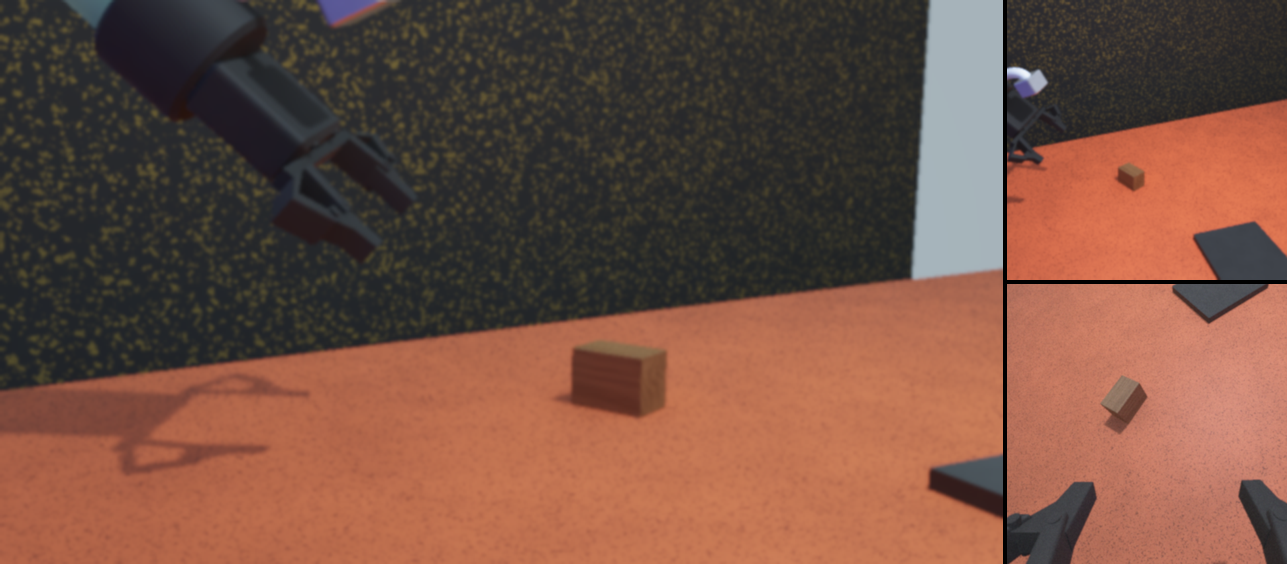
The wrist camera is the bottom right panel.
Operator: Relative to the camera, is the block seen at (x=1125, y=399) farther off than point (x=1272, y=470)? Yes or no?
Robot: Yes.
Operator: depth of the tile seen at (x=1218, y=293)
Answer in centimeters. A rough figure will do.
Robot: About 26 centimeters from the camera.
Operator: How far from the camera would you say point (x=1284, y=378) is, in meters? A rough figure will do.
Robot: It's 0.19 meters away.
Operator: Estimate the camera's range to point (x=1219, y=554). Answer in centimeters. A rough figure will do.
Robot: Close to 15 centimeters.
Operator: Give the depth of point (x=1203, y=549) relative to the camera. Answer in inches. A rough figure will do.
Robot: 6 inches.
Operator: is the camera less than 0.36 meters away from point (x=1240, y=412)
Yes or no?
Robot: Yes.
